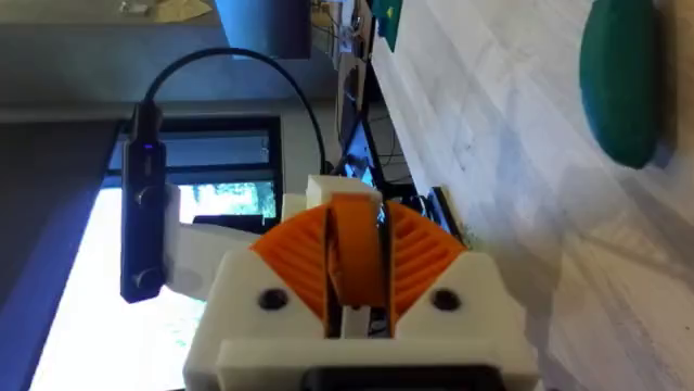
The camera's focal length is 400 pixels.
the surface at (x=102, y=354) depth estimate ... 234.8 centimetres
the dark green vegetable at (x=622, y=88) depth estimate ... 19.0 centimetres
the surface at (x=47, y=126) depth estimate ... 331.5 centimetres
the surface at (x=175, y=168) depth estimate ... 319.2 centimetres
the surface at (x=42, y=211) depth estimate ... 277.1 centimetres
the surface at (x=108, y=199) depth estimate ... 308.7 centimetres
